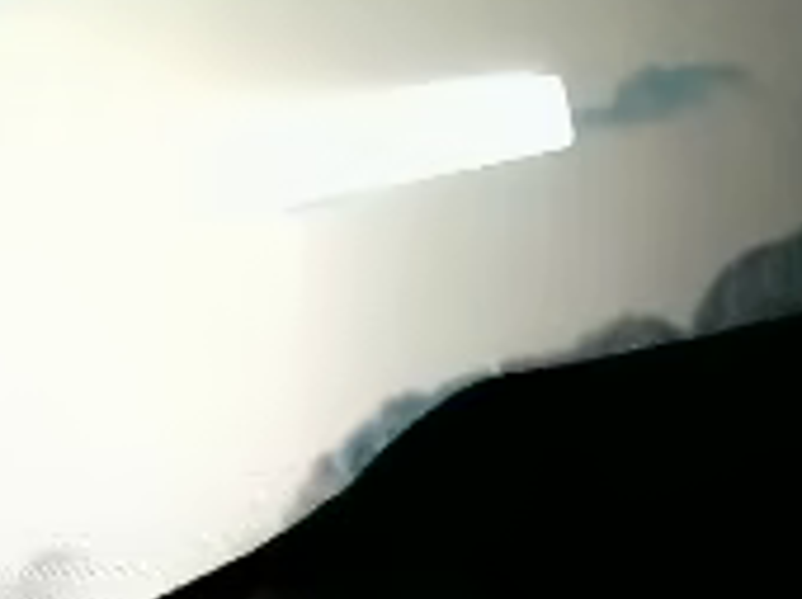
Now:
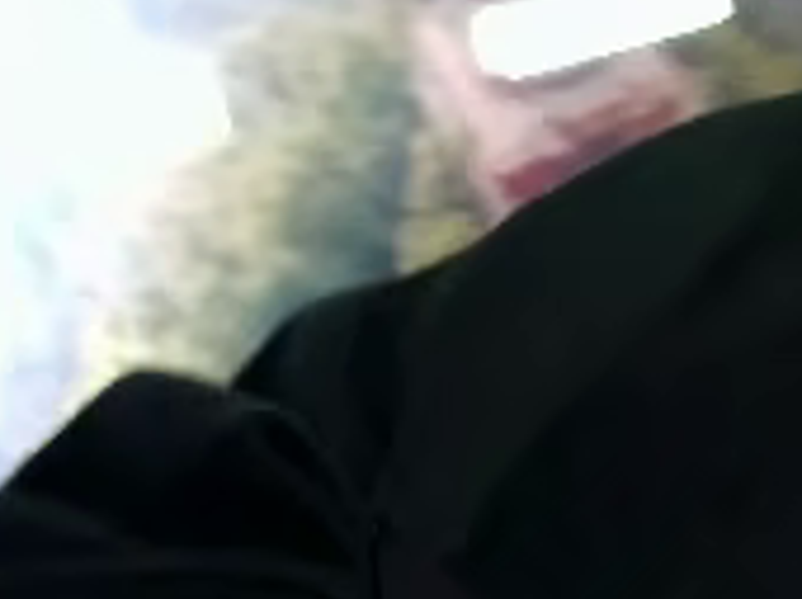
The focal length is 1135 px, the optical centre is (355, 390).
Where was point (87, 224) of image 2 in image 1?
[384, 284]
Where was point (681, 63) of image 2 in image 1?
out of view
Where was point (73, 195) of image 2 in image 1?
[372, 256]
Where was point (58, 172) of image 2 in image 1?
[360, 232]
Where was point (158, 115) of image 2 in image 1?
[463, 175]
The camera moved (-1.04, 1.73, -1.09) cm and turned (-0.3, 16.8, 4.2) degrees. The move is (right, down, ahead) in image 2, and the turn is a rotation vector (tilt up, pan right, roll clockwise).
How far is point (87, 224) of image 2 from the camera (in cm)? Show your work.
In image 1: (384, 284)
Lens distortion: small
With the camera's turn undone = (384, 284) rotated by (0.3, -16.8, -4.2) degrees = (35, 285)
Shift in y = 285 - 224 = 61 px
Pixels from centre = 285 - 390 = -105 px
Depth = (focal length × move down - pixels from centre × move ahead) / shift = (1135 × 1.73 - (-105) × (-1.09)) / 61 = (1963.55 - 114.45) / 61 = 1849.1 / 61 = 30.3 cm
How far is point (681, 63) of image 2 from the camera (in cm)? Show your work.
In image 1: out of view, so can't triangulate
Estimated depth ≈ 44.5 cm
